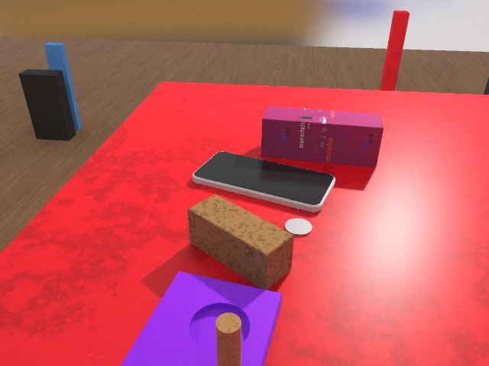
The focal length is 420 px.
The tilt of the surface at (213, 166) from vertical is 90°.
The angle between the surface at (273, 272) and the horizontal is 90°.
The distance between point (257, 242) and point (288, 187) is 130 millimeters.
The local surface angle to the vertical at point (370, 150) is 0°.
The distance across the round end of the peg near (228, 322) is 13 millimeters.
